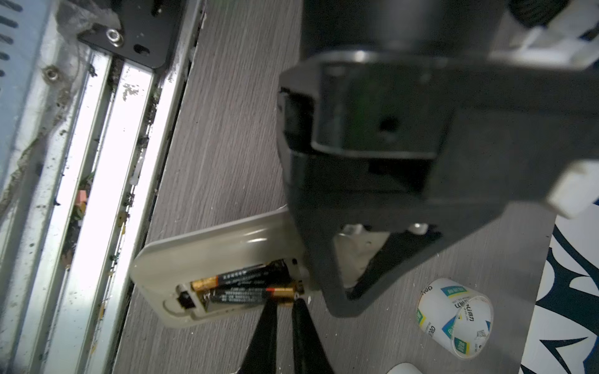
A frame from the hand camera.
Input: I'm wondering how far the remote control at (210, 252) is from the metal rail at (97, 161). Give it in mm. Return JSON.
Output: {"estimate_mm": 153}
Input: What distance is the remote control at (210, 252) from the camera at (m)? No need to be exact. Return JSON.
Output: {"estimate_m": 0.09}
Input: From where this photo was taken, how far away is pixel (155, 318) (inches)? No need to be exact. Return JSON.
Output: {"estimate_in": 8}
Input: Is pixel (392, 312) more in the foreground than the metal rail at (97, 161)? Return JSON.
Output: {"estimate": false}
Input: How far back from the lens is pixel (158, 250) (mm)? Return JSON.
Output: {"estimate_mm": 96}
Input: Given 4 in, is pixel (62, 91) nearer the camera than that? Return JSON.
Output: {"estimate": false}
